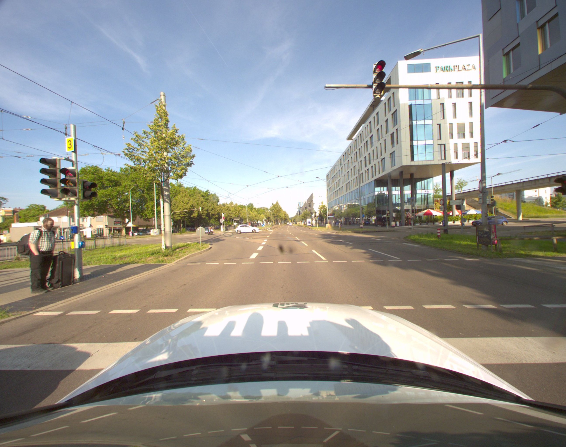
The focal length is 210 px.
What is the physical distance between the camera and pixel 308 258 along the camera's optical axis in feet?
28.5

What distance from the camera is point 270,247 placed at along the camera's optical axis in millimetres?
12983

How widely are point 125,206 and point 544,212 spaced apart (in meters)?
94.5

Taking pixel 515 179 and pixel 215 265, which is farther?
pixel 515 179

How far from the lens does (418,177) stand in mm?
47741

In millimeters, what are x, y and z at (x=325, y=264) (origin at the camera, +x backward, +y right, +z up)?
(-7525, 1366, -1481)

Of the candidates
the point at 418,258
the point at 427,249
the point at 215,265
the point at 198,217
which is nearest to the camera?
the point at 215,265

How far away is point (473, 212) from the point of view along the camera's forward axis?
40426 mm

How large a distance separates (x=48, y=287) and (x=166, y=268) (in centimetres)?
280

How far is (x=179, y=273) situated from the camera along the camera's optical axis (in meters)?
6.65

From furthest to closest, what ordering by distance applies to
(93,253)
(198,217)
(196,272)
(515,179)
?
1. (198,217)
2. (515,179)
3. (93,253)
4. (196,272)

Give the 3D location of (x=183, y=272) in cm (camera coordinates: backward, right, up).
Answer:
(-679, -332, -160)

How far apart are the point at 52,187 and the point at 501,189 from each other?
59.9 metres

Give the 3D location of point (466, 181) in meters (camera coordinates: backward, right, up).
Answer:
(-59.23, 50.08, 11.31)

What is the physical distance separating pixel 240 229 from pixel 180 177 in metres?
26.6

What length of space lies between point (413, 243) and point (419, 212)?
36441 millimetres

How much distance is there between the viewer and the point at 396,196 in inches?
1909

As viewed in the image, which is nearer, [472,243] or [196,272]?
[196,272]

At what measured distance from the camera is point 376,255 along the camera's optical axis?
9297 millimetres

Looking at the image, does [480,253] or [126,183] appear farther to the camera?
[126,183]

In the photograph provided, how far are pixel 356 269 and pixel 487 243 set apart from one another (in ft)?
23.3

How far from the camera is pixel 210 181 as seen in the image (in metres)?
21.2

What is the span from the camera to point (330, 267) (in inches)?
269
